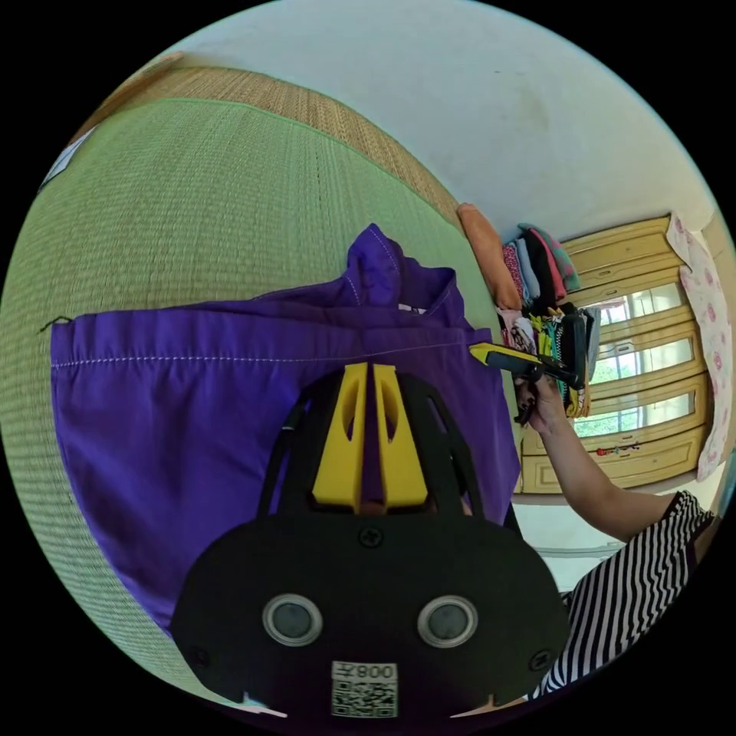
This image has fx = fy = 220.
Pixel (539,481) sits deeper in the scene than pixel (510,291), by 96 cm.
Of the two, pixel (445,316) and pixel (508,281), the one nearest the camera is pixel (445,316).
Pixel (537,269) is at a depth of 125 cm.
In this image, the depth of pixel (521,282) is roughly 135 cm.
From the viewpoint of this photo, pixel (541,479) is 188 cm away.
